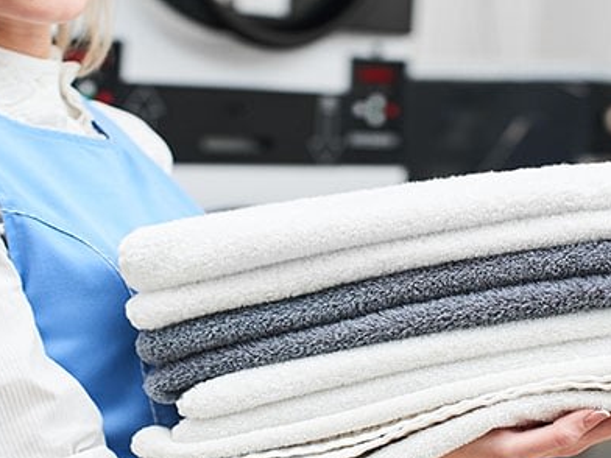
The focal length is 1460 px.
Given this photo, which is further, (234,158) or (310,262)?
(234,158)

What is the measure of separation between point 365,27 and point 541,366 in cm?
181

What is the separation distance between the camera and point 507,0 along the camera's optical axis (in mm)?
4374

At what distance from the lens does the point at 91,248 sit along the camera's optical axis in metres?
1.04

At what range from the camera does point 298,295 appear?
37.5 inches

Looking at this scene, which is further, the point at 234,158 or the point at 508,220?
the point at 234,158

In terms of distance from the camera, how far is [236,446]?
0.93 meters

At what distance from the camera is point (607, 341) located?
948 millimetres

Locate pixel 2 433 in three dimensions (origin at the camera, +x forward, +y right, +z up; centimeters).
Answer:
(92, -19, -13)

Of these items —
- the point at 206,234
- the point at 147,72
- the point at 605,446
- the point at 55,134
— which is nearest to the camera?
the point at 206,234

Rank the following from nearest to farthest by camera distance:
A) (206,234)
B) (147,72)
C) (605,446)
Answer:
(206,234) → (147,72) → (605,446)

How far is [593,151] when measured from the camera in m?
3.30

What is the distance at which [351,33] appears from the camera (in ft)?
8.75

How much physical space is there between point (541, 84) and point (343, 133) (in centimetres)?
88

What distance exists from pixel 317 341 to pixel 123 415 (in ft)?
0.60

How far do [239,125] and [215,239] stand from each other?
1.61 metres

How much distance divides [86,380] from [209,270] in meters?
0.15

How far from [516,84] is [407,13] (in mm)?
737

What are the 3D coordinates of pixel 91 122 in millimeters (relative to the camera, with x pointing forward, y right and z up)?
(1206, -177, 88)

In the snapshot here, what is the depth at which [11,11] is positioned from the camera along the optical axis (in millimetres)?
1071

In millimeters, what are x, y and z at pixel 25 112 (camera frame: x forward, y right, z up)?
(1129, -216, 90)

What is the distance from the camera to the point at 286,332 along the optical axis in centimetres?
96

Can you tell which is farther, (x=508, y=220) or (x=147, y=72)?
(x=147, y=72)
